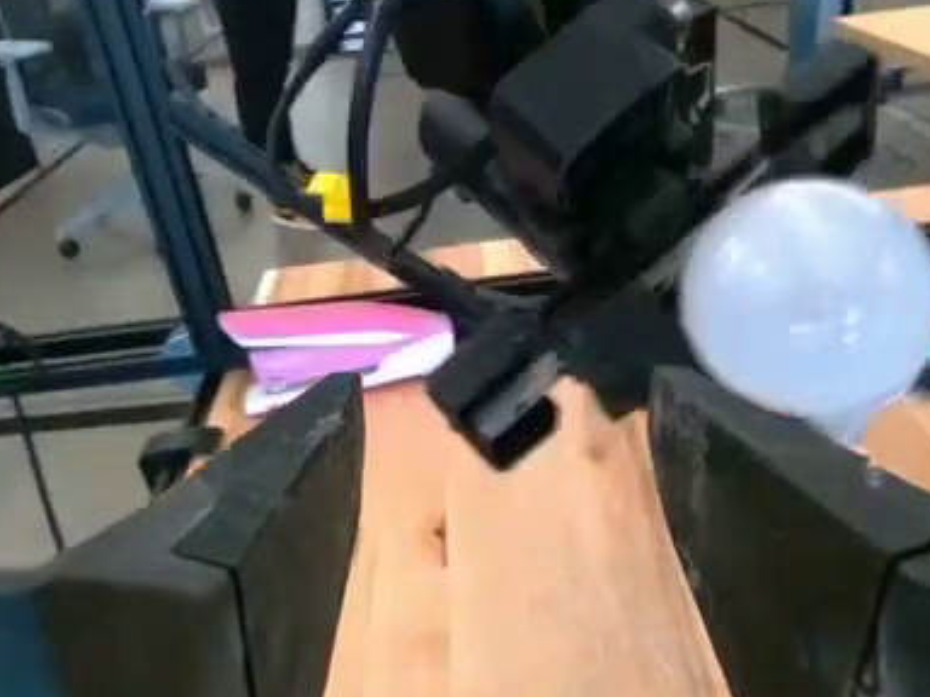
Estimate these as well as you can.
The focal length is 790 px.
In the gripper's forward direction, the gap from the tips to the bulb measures 85 millimetres.
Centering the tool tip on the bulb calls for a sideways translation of 81 millimetres to the right.
